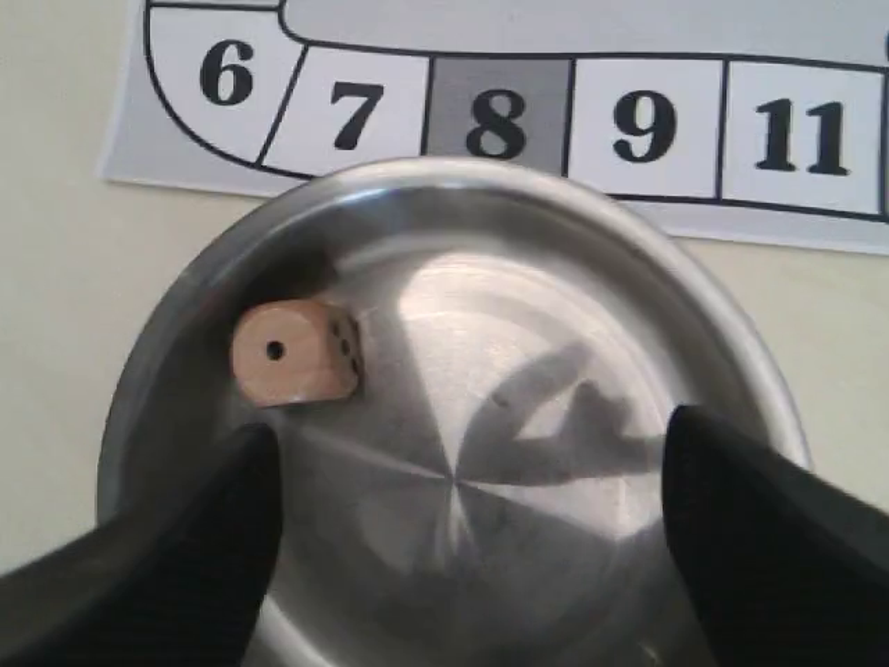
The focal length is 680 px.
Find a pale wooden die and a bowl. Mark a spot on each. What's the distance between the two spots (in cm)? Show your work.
Pale wooden die: at (295, 348), depth ≈ 19.3 cm
Bowl: at (474, 500), depth ≈ 21.0 cm
Offset in the image plane ≈ 7.0 cm
Depth offset = 21.0 - 19.3 = 1.7 cm
Distance = sqrt(offset in the image plane^2 + depth offset^2) = sqrt(7.0^2 + 1.7^2) = 7.2 cm
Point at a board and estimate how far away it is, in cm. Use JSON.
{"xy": [732, 118], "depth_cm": 21.3}
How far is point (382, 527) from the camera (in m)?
0.212
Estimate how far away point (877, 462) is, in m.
0.199
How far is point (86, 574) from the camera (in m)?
0.070
